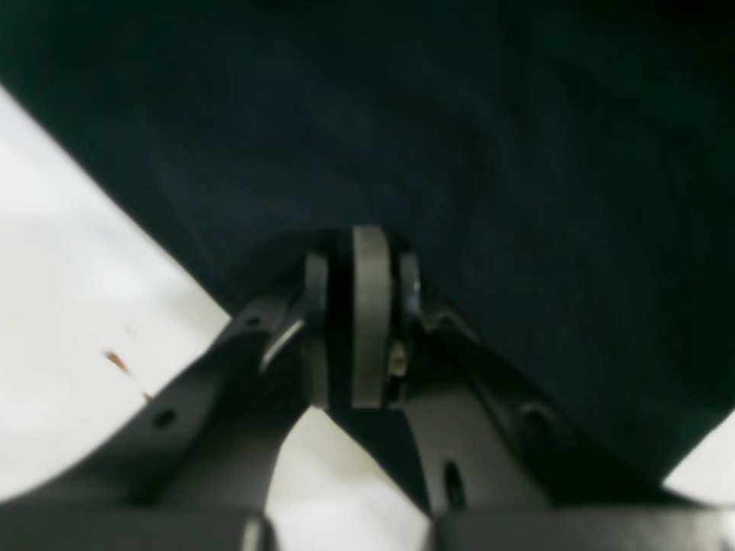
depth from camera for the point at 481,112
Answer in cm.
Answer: 13.8
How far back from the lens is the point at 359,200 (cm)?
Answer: 14.0
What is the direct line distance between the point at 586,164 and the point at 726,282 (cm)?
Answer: 6.5
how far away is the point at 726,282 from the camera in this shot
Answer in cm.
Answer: 14.7
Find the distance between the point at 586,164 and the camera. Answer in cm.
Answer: 14.1
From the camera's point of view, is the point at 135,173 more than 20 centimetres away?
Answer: No.
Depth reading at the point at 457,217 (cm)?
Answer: 14.2
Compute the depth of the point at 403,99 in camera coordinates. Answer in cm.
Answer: 13.6
